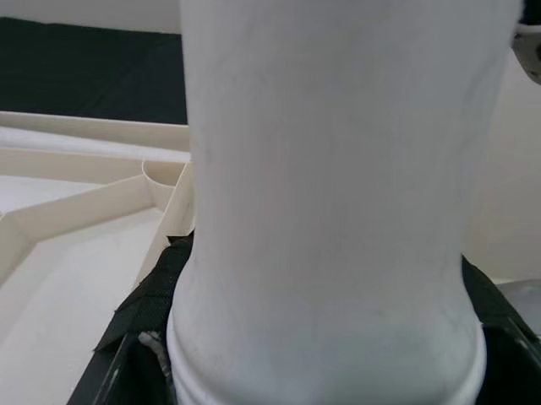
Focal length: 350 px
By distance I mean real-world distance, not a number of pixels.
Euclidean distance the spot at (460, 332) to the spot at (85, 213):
27.8 cm
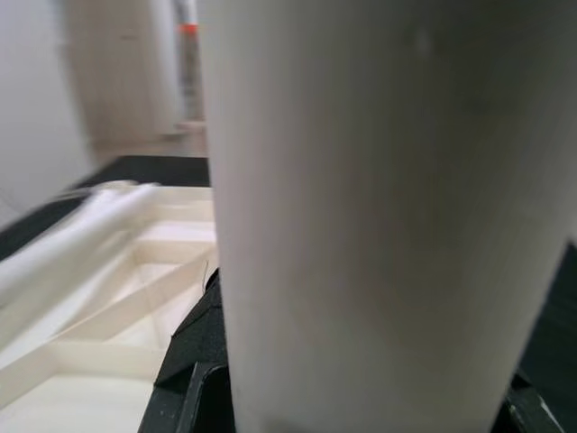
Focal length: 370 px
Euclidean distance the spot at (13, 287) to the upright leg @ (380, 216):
41.7 cm
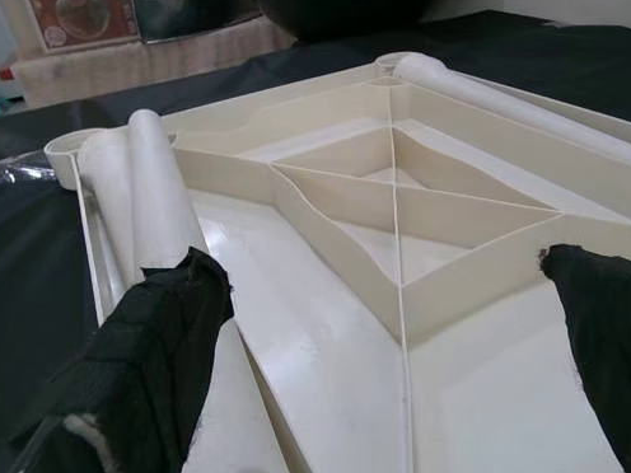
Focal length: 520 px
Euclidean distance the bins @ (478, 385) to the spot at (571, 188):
17.7 cm
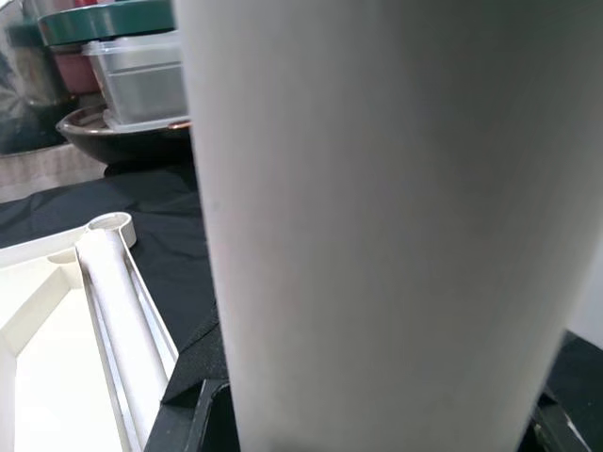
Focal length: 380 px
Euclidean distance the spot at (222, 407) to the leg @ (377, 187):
4.7 cm
